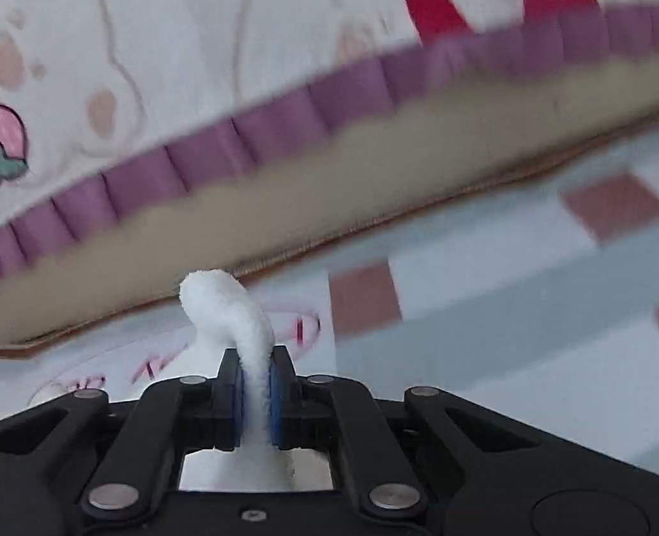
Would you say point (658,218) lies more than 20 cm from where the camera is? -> yes
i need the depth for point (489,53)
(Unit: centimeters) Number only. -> 26.6
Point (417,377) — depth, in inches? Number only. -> 9.5
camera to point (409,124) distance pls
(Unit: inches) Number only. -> 13.0
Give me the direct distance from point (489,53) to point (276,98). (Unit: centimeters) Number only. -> 14.7
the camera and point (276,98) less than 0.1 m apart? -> no
